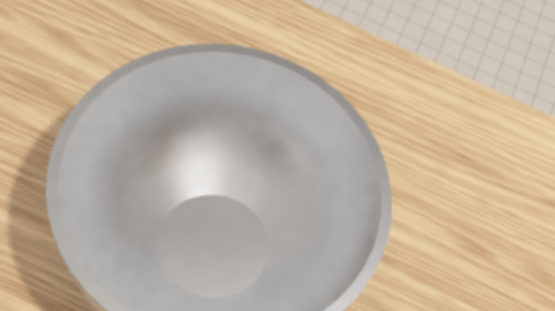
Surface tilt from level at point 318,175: 54°
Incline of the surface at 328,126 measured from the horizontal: 82°
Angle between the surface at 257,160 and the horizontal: 42°
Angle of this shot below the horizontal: 59°
